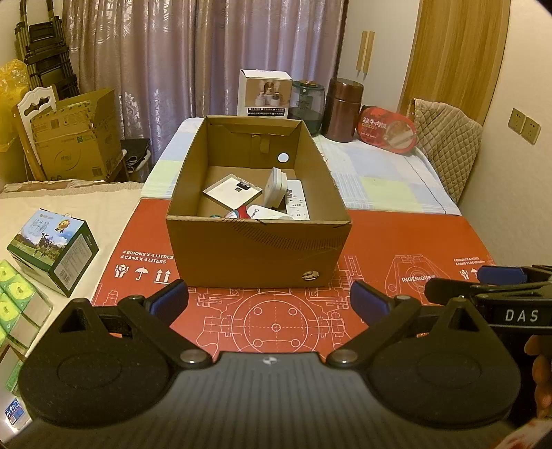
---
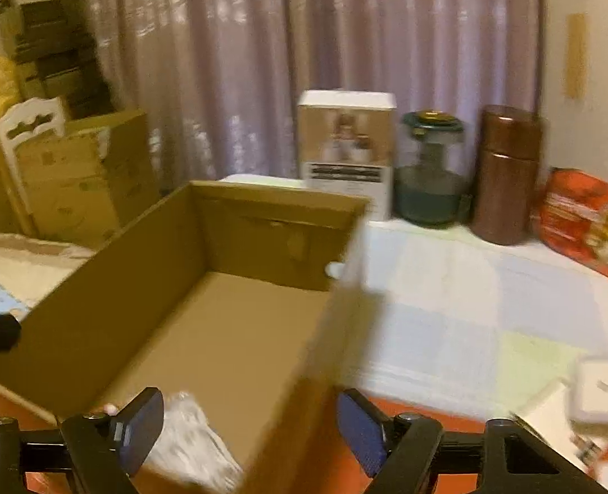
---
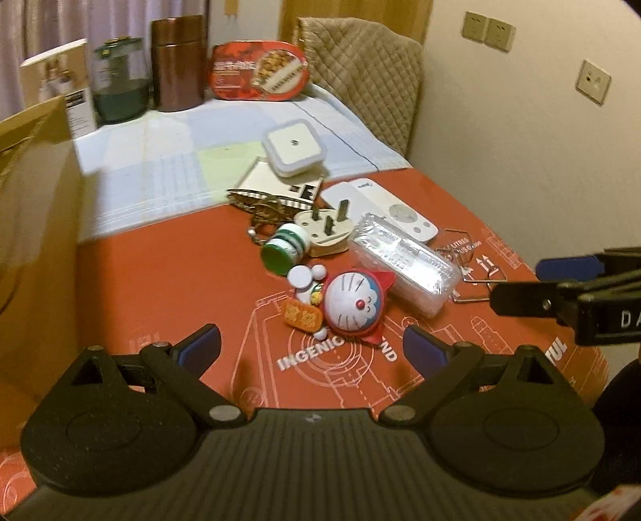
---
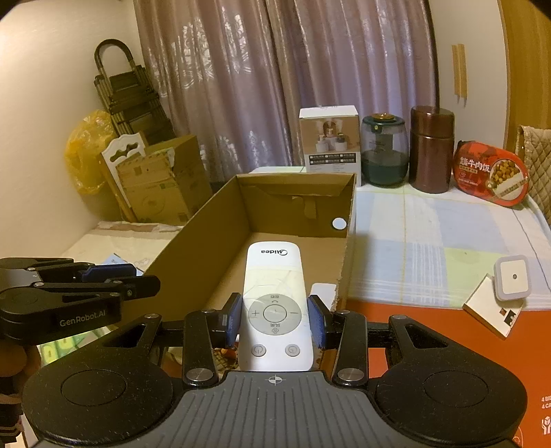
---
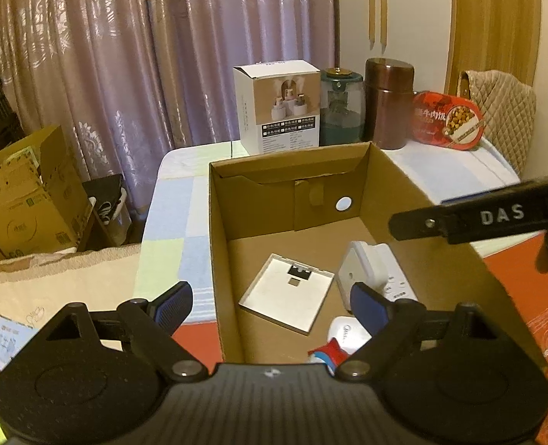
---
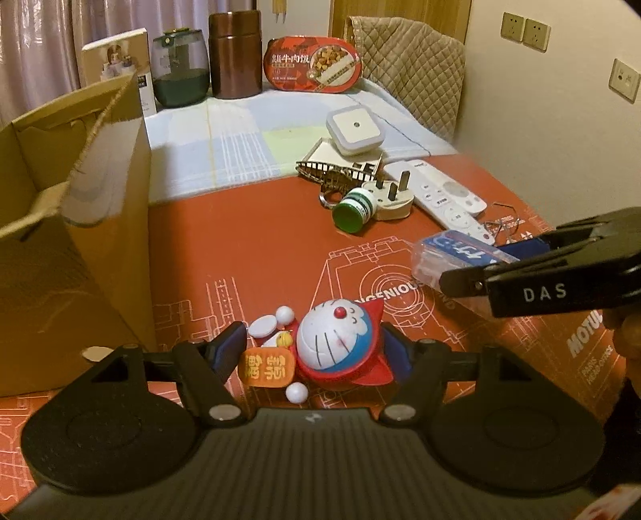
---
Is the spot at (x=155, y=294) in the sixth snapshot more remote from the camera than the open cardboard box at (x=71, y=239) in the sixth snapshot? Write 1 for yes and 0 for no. 1
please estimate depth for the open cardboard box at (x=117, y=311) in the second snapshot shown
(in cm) around 37.9 cm
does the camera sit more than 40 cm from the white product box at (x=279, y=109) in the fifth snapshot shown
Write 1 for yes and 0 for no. 1
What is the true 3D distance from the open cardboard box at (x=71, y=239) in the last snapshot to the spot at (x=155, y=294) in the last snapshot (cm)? around 13.1 cm
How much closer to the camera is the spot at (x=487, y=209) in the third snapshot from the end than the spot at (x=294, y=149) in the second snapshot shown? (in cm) 121.3 cm
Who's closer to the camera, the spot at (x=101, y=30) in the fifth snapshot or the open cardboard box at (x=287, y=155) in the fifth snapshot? the open cardboard box at (x=287, y=155) in the fifth snapshot
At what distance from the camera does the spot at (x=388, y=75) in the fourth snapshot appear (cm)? around 105.1 cm
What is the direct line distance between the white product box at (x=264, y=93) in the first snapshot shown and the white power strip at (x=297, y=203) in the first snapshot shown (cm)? around 36.5 cm
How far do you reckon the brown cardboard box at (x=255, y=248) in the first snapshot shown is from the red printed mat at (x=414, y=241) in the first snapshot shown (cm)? around 34.8 cm
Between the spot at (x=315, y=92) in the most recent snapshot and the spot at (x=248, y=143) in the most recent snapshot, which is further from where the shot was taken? the spot at (x=315, y=92) in the most recent snapshot
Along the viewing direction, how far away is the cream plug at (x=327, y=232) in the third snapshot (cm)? around 25.9 cm
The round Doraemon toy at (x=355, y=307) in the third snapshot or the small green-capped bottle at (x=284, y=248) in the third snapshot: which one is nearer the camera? the round Doraemon toy
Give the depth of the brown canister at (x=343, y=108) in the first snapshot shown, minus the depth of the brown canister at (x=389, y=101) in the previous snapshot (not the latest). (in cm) 17.7 cm
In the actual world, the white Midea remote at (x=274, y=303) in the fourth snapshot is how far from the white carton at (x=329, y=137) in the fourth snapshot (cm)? around 48.7 cm
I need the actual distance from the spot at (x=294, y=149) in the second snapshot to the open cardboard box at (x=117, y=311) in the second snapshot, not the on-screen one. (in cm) around 135.2 cm
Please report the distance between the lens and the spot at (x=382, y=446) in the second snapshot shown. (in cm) around 9.2 cm
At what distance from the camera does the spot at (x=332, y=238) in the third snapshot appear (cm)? around 25.9 cm
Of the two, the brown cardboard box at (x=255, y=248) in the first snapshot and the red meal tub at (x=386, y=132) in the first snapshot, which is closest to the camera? the brown cardboard box
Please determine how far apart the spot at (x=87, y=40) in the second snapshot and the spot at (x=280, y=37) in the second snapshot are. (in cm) around 97.9 cm
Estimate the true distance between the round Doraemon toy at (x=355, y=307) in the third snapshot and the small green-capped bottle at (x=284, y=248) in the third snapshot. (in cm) around 7.7 cm
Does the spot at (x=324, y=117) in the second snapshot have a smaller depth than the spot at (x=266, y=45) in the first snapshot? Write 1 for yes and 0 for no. 1
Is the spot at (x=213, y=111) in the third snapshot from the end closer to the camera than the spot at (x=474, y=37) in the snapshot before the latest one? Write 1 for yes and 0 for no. 0
